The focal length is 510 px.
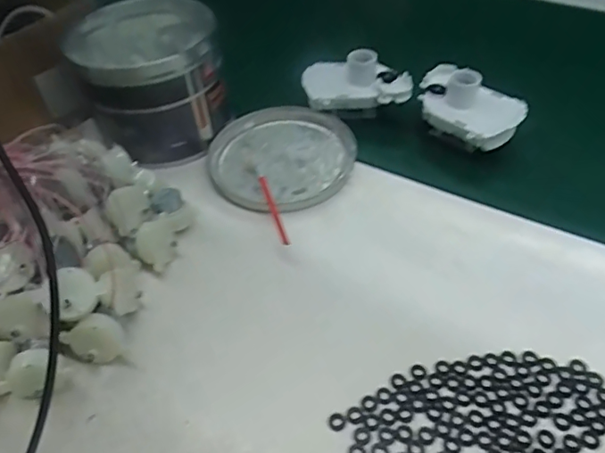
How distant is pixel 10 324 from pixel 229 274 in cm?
14.3

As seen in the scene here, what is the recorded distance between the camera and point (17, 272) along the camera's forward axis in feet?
1.105

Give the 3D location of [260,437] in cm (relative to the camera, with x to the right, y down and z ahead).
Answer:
(-2.5, 12.5, 30.3)

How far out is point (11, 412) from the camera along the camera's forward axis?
31.7 cm

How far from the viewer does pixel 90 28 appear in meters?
0.471

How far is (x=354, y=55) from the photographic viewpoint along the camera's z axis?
1.588 feet

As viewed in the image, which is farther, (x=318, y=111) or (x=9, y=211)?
(x=318, y=111)

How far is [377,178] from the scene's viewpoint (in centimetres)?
42.9

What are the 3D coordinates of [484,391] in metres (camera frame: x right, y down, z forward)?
(0.109, 0.099, 0.308)

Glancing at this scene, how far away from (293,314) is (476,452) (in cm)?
14.2

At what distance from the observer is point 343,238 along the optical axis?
1.290 feet

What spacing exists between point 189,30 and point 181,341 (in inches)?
12.54

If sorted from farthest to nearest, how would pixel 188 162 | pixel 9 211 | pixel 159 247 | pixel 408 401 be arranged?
pixel 188 162 > pixel 159 247 > pixel 9 211 > pixel 408 401

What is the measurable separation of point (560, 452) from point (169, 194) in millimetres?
311

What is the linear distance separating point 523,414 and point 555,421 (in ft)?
0.057

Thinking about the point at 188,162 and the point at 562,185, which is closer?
the point at 188,162

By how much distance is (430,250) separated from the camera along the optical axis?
37.9 centimetres

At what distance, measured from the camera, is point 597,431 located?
0.288 meters

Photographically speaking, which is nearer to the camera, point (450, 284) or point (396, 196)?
point (450, 284)

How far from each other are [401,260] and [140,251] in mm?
193

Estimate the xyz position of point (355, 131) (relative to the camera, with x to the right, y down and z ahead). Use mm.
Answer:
(53, -95, 514)

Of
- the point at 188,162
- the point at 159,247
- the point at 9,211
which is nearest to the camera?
the point at 9,211

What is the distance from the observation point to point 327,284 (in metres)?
0.372
